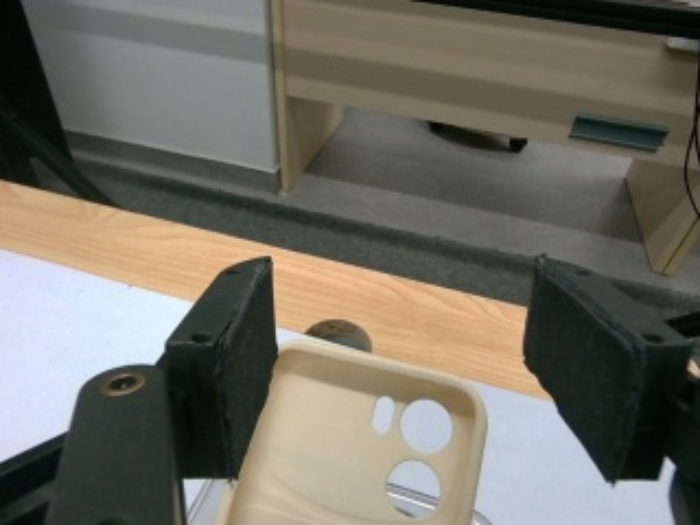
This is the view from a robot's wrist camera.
The phone case near <357, 438> is at a depth of 0.17 m.
Measured in 3D, the distance from the phone case near <357, 438> to point <602, 88> is 1.19 m.
From the lens, point <95, 62> is about 1.45 m away.
The depth at point <381, 132> is 1.96 m.
Along the camera's viewing axis, point <219, 208> is 1.51 m out.
Looking through the camera, point <602, 88> is about 1.09 m away.
Between point <219, 38> and point <574, 173>, the object deeper in the scene is point <574, 173>.
